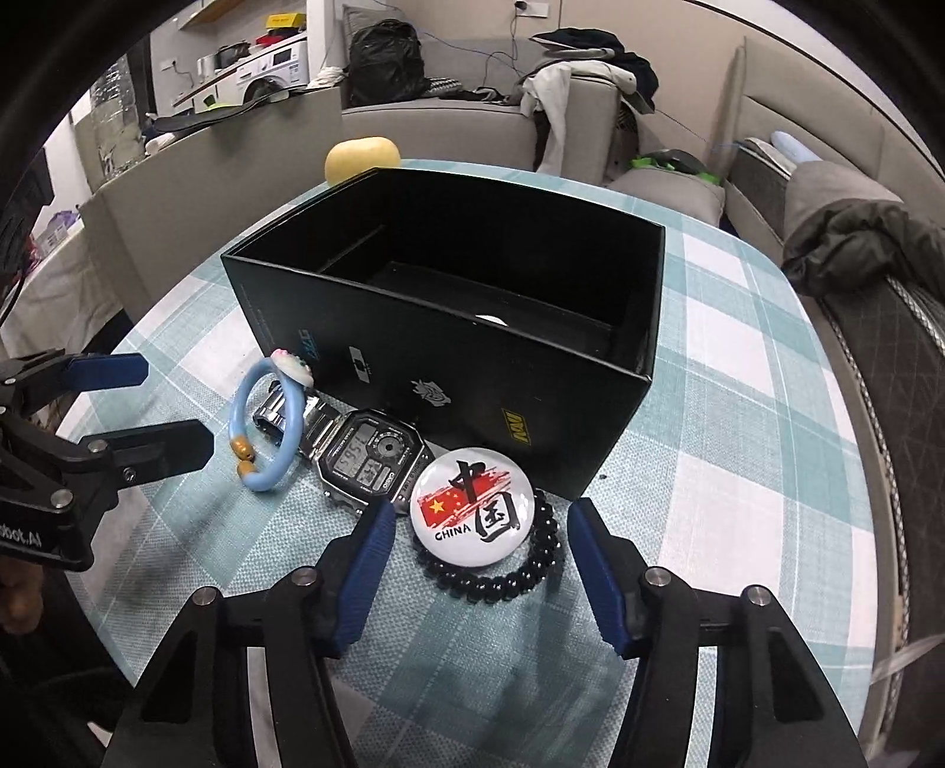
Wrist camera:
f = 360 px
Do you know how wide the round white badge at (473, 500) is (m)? About 0.042 m.
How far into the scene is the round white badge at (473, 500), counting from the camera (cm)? About 12.1 cm.
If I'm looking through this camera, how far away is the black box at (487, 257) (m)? About 0.202 m.
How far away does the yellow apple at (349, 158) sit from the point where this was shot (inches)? About 10.2 in.
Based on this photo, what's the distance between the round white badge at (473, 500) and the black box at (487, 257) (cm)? About 14.5 cm.
